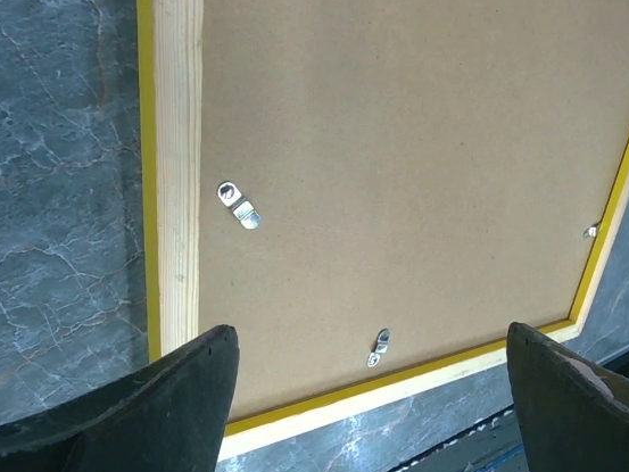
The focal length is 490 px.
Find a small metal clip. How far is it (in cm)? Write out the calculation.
Pixel: (236, 201)
Edge pixels: (220, 184), (258, 227)
Size in the image = sqrt((258 - 220)^2 + (227 - 184)^2) = 57 px
Physical size: about 2.4 cm
Distance from the camera = focal length * physical size / size in the image = 490 * 2.4 / 57 = 20.6 cm
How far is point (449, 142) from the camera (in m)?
0.260
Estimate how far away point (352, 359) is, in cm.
27.9
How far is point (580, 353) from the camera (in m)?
0.480
